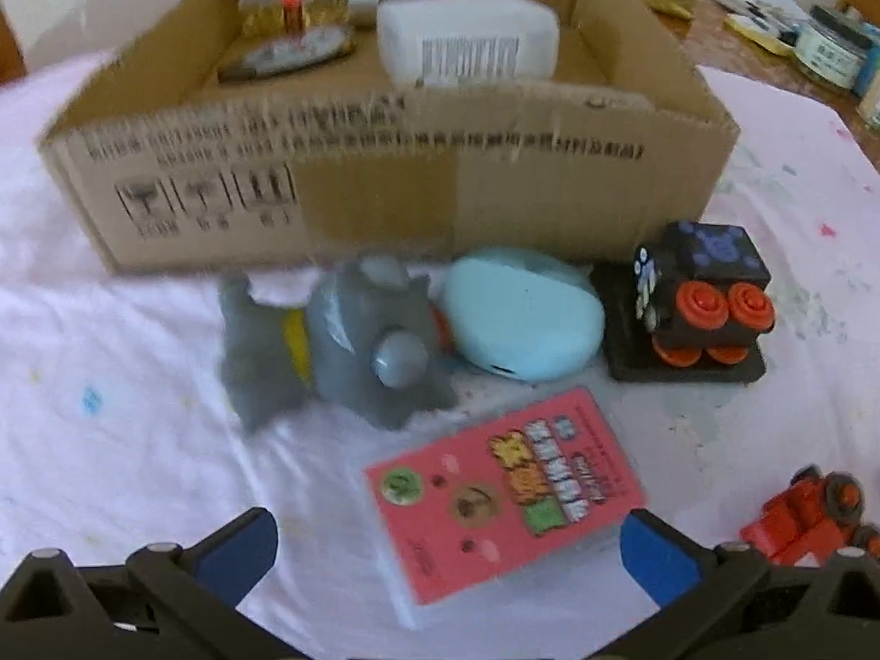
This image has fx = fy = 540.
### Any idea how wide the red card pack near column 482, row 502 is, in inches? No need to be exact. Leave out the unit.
2

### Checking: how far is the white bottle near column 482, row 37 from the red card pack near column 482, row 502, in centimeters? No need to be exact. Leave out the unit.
21

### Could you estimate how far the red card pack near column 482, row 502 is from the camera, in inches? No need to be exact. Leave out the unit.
6

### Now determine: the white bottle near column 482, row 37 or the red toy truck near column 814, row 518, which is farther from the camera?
white bottle

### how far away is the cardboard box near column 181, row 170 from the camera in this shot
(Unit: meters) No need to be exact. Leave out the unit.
0.16

